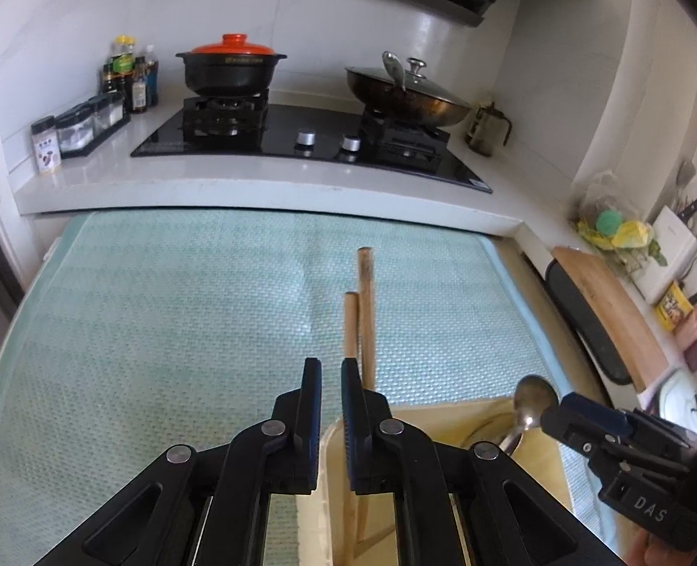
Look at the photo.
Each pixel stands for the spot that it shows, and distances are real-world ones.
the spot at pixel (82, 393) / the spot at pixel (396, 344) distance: 347 mm
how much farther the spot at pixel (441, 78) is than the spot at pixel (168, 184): 452 mm
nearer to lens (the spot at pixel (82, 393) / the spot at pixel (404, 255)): The spot at pixel (82, 393)
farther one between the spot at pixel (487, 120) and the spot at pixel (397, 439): The spot at pixel (487, 120)
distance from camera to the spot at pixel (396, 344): 342 mm
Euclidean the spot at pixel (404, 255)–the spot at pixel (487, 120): 746 mm
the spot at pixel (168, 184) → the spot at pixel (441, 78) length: 925 mm
